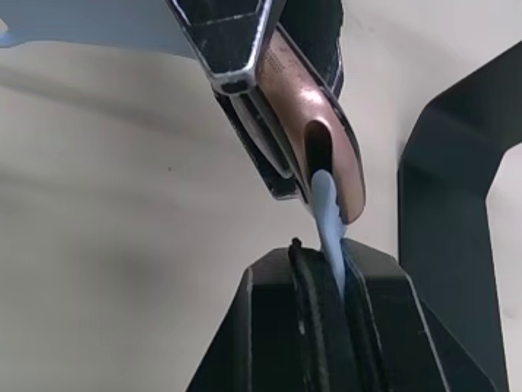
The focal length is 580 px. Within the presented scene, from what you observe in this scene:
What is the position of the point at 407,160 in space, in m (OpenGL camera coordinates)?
(0.063, 0.015, -0.248)

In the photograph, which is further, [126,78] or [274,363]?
[126,78]

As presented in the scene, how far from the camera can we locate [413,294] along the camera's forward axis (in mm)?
72

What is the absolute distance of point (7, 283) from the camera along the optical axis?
0.140 meters

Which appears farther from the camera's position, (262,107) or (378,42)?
(378,42)

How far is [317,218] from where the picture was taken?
0.081 metres

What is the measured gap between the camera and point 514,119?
9.69 inches

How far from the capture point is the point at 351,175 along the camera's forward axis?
8.5 centimetres

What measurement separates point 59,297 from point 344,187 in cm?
9.2

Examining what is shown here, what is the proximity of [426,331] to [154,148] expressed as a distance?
0.418 feet

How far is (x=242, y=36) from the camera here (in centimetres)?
7.0

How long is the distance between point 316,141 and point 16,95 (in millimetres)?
113

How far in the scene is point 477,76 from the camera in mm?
232

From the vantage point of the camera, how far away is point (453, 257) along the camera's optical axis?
0.240 metres

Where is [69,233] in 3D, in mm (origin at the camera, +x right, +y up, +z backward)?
(-51, -10, -153)

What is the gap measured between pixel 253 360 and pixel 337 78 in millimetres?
79

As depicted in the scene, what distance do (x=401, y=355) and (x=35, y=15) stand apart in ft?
0.304

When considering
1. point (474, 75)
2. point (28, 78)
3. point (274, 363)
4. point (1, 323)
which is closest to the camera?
point (274, 363)

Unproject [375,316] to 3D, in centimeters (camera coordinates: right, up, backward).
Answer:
(1.3, -1.4, -6.8)

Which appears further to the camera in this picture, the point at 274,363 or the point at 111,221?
the point at 111,221

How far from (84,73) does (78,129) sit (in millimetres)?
20

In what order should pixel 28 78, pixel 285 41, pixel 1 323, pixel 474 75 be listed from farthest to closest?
pixel 474 75 → pixel 28 78 → pixel 1 323 → pixel 285 41

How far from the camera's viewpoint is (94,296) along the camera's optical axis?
0.150 meters
